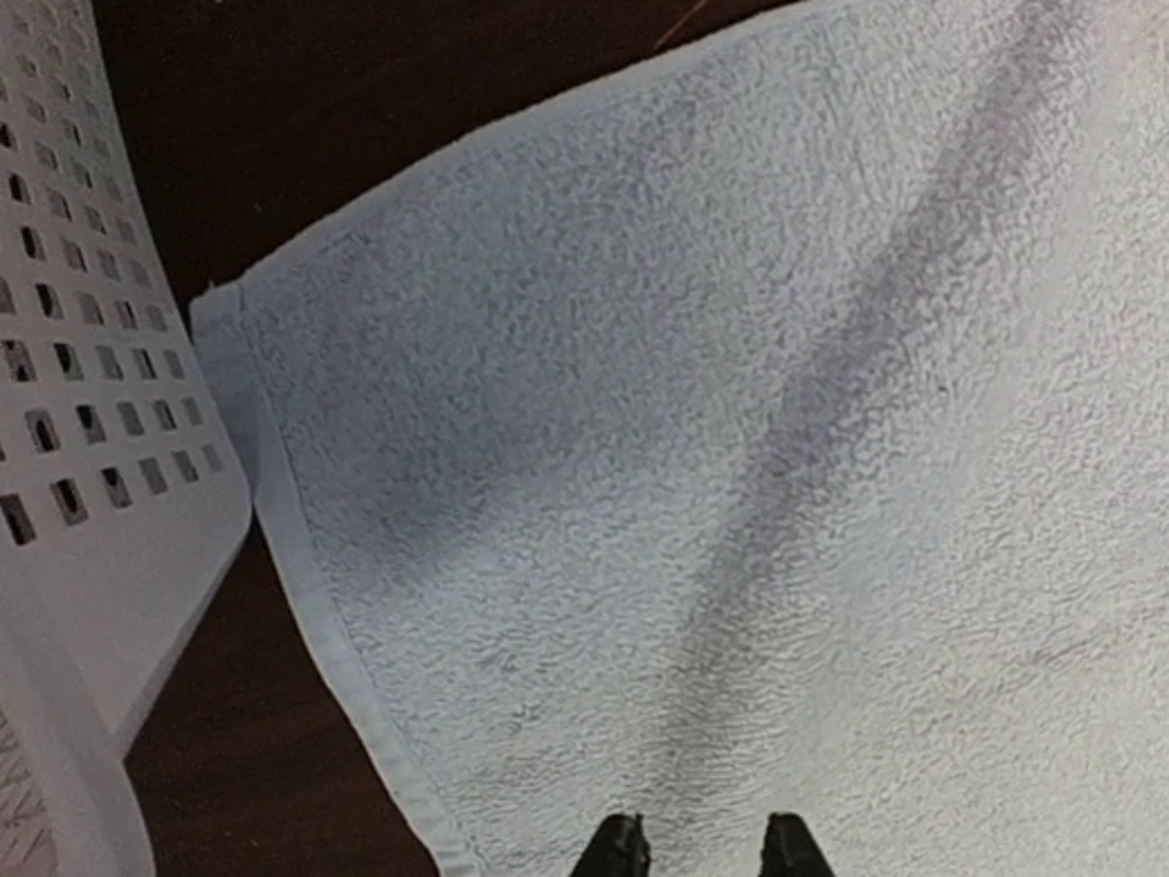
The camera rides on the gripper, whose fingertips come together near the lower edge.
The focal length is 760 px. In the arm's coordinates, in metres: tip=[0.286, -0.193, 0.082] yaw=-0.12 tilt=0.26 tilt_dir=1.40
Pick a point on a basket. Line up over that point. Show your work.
Basket: at (102, 502)
Where the gripper would land: (697, 638)
Gap right in the picture ~ -0.088 m
Gap up in the picture ~ 0.047 m
Picture right, in the arm's axes = (cos(yaw), sin(yaw)) = (cos(-0.12), sin(-0.12)) = (0.993, -0.120)
Picture up, in the arm's axes = (-sin(yaw), cos(yaw)) = (0.120, 0.993)
Move = gap right * picture right + gap up * picture up = -0.088 * (0.993, -0.120) + 0.047 * (0.120, 0.993) = (-0.082, 0.057) m
New position = tip + move = (0.286, -0.193) + (-0.082, 0.057) = (0.204, -0.136) m
Length of the move = sqrt((-0.082)**2 + 0.057**2) = 0.100 m
Lined up to begin with (within 0.02 m)? 0.100 >= 0.02, so no
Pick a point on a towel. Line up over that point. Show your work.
Towel: at (850, 419)
Where the gripper would land: (697, 638)
Gap right in the picture ~ 0.032 m
Gap up in the picture ~ 0.050 m
Picture right, in the arm's axes = (cos(yaw), sin(yaw)) = (cos(-0.12), sin(-0.12)) = (0.993, -0.120)
Picture up, in the arm's axes = (-sin(yaw), cos(yaw)) = (0.120, 0.993)
Move = gap right * picture right + gap up * picture up = 0.032 * (0.993, -0.120) + 0.050 * (0.120, 0.993) = (0.038, 0.046) m
New position = tip + move = (0.286, -0.193) + (0.038, 0.046) = (0.324, -0.147) m
Length of the move = sqrt(0.038**2 + 0.046**2) = 0.060 m
Lined up to begin with (within 0.02 m)? 0.060 >= 0.02, so no
